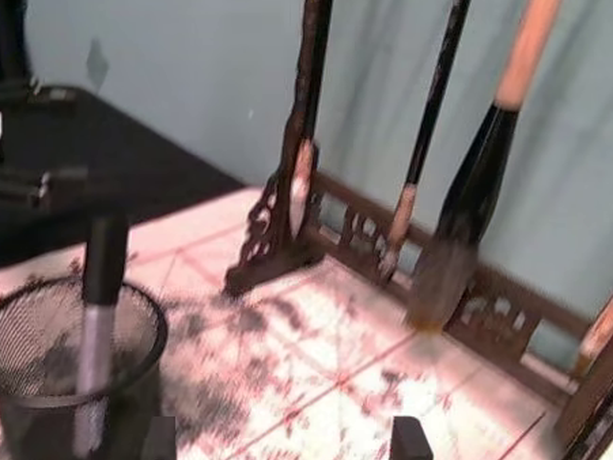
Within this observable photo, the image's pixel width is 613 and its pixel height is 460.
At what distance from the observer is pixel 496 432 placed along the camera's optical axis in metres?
0.344

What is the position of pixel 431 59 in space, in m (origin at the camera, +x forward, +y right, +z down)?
(0.419, 0.093, -0.127)

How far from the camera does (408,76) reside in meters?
0.437

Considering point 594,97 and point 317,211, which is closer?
point 594,97

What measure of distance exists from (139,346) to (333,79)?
0.314 metres

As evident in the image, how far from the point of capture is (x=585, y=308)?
389 millimetres

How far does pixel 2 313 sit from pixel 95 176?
13.54 inches

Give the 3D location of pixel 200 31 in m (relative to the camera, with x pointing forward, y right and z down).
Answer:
(0.592, -0.117, -0.217)

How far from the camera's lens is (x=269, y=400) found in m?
0.341

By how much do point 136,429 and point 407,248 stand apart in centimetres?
28.4

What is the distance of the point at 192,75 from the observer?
0.623 metres

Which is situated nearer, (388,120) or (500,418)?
(500,418)

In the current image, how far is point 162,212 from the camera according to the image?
521 mm

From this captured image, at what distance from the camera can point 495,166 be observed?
10.70 inches

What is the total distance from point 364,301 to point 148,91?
429mm

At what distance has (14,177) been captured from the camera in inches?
12.69

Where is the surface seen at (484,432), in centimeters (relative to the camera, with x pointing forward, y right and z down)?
(34.3, 11.3, 12.9)

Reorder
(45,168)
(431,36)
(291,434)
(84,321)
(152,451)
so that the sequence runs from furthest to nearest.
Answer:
(45,168)
(431,36)
(291,434)
(84,321)
(152,451)

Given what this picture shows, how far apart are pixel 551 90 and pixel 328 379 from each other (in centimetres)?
24.0

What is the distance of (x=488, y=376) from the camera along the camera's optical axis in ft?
1.269

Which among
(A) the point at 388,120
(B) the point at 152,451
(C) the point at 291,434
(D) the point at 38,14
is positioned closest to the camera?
(B) the point at 152,451

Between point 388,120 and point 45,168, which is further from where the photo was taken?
point 45,168

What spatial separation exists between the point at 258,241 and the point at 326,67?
0.580ft
